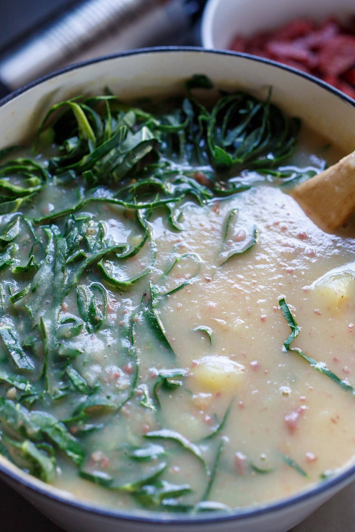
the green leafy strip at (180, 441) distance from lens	42.4 centimeters
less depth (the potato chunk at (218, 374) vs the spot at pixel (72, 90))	The potato chunk at (218, 374)
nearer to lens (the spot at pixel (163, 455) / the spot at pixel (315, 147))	The spot at pixel (163, 455)
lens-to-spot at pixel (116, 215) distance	52.0 centimeters
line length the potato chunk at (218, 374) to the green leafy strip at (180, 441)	4.5 centimeters
